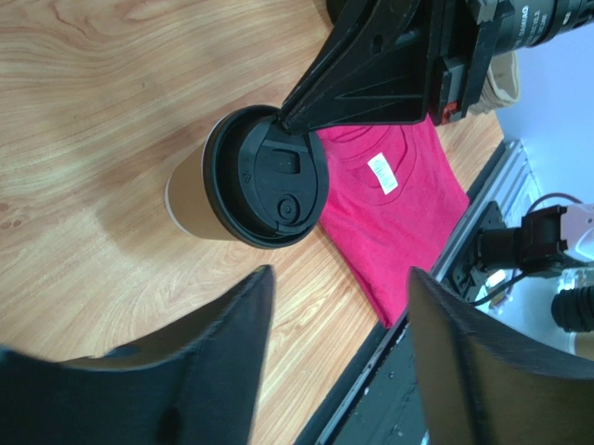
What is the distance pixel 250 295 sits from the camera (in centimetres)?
11.3

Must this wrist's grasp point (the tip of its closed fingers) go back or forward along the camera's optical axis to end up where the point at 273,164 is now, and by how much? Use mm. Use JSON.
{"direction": "forward", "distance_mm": 92}

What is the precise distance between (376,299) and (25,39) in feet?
1.180

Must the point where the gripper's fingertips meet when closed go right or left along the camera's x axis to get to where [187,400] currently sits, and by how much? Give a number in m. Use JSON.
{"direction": "left", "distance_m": 0.035}

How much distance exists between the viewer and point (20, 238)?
25.5 centimetres

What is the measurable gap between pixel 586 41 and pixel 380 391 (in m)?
0.642

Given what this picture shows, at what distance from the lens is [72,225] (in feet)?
0.892

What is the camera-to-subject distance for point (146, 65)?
1.028 ft

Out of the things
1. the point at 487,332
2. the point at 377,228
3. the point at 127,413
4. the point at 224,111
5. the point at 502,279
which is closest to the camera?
the point at 127,413

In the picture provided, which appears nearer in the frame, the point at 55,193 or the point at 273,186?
the point at 273,186

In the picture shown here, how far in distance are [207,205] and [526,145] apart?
75.2cm

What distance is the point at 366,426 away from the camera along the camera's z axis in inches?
16.08

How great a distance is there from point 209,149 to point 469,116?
0.541 m

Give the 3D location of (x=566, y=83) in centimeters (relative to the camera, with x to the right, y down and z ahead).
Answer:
(47.8, -24.7, 66.1)

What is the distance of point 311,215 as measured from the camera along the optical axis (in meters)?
0.253

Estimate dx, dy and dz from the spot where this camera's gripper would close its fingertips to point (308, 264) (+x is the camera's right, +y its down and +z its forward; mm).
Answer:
(-4, 21, 241)

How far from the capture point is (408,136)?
0.479 m

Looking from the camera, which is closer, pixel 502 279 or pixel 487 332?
pixel 487 332

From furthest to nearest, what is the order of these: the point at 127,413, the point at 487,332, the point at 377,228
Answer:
the point at 377,228
the point at 487,332
the point at 127,413

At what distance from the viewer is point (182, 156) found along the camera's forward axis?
322mm

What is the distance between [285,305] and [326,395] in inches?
4.01

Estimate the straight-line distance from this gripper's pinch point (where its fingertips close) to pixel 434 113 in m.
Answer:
0.122

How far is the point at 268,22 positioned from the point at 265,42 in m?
0.022

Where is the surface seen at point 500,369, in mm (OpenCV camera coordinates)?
(32, 23, 60)

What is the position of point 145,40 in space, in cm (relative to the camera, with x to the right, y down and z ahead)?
(-11.2, -13.6, 31.5)

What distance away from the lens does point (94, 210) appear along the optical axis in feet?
0.922

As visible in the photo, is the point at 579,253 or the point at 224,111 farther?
the point at 579,253
